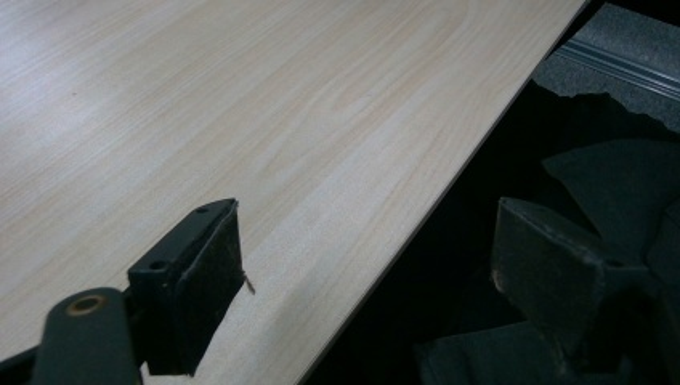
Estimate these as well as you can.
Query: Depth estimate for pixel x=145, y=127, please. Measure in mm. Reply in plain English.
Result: Around 172 millimeters.
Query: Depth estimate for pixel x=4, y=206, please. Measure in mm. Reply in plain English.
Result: Around 152 millimeters.
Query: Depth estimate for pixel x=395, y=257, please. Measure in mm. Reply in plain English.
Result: Around 138 millimeters.
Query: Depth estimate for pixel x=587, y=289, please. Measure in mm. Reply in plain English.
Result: Around 66 millimeters.
